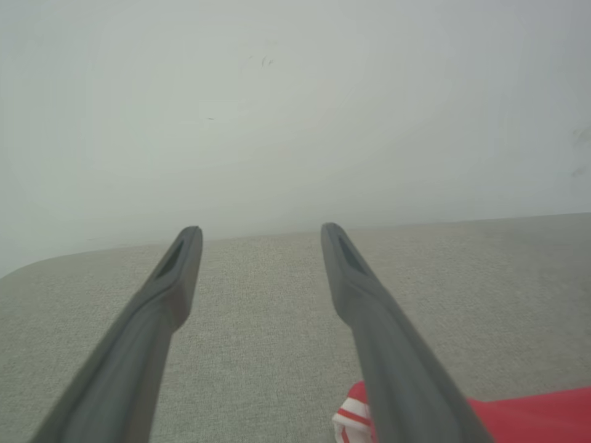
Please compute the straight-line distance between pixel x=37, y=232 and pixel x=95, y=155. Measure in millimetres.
218
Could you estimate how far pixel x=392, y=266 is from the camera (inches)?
15.3
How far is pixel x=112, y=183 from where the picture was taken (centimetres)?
55.5
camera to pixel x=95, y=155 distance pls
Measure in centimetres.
52.6
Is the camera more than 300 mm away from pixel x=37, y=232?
Yes
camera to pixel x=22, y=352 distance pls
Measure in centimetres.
26.4
